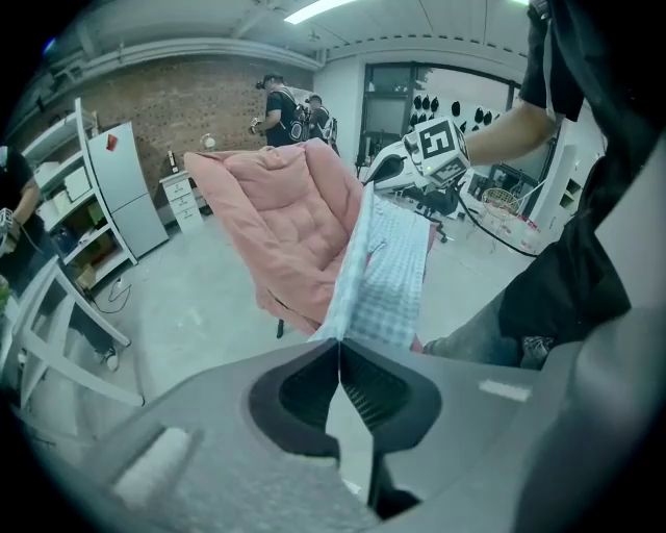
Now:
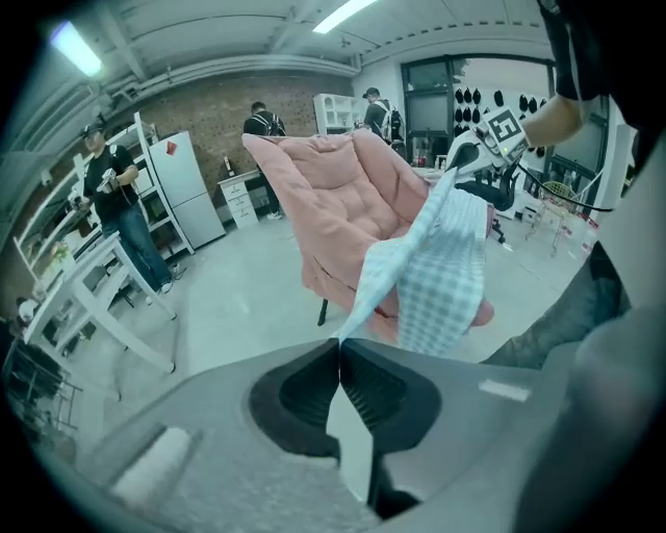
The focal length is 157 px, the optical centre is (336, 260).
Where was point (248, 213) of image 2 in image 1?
[192, 214]
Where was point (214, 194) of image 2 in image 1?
[156, 193]
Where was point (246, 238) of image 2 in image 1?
[191, 243]
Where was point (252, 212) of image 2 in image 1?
[196, 213]
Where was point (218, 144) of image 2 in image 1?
[162, 135]
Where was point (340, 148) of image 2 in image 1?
[291, 163]
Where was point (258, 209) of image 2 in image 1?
[203, 208]
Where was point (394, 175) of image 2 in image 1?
[345, 191]
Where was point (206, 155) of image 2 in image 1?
[149, 149]
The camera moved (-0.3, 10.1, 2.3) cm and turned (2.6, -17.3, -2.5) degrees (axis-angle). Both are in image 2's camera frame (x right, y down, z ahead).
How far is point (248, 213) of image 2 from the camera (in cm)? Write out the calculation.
Same point in image 1: (192, 214)
Lens distortion: too large to triangulate
Depth by eye ≈ 211.3 cm
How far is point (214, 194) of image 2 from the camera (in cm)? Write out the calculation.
Same point in image 1: (156, 193)
Lens distortion: too large to triangulate
Depth by eye ≈ 202.3 cm
